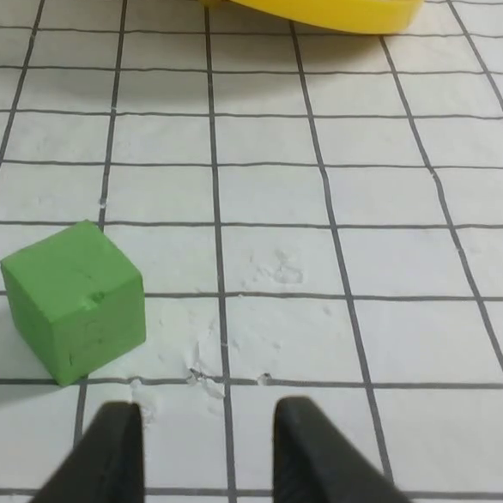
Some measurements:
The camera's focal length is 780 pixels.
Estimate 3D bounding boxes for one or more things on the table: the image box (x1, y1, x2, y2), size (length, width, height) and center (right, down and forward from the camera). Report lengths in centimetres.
- green cube: [0, 221, 146, 385], [3.6, 3.4, 3.6], [-5.9, 2.0, 25.6] cm

